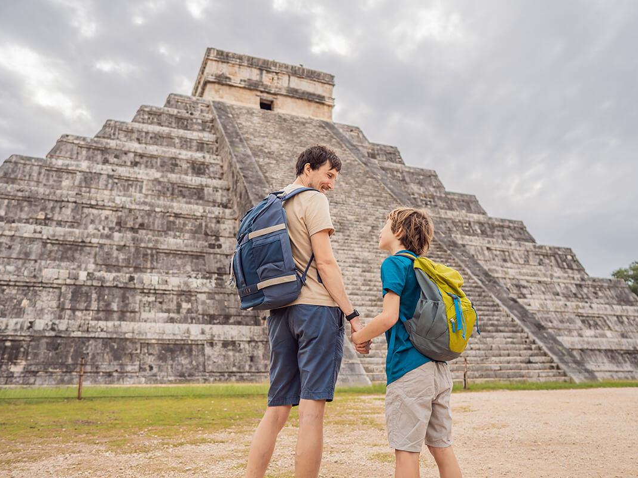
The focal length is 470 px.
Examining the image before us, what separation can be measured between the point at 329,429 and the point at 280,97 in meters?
21.3

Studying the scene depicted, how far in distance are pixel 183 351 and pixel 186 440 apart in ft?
16.5

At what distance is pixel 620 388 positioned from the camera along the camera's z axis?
10177mm

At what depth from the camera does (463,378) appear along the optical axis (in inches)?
376

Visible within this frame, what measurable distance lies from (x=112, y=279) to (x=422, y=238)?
29.8ft

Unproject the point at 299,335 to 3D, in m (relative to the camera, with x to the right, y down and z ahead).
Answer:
(-0.11, 0.54, 2.65)

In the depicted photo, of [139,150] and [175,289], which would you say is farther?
[139,150]

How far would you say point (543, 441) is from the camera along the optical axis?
15.1ft

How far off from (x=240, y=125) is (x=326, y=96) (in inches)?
276

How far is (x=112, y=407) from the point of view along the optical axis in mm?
6560

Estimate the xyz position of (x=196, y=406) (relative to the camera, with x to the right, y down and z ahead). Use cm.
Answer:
(-177, 241, 678)

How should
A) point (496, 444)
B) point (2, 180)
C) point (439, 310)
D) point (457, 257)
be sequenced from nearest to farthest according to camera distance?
1. point (439, 310)
2. point (496, 444)
3. point (2, 180)
4. point (457, 257)

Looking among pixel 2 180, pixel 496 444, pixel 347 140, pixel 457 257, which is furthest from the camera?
pixel 347 140

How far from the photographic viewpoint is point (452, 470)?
2.51m

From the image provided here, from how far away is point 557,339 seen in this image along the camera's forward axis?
39.5ft

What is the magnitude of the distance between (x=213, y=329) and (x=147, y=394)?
2.21 meters

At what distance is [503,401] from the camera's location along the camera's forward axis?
7320 millimetres

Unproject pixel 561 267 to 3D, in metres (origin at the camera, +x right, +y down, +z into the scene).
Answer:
(8.92, 1.04, 17.55)

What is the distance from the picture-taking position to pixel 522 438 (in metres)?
4.76

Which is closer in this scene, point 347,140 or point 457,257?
point 457,257

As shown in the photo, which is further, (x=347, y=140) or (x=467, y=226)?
(x=347, y=140)

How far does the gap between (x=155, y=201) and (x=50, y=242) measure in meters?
2.87

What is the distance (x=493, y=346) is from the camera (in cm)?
1098
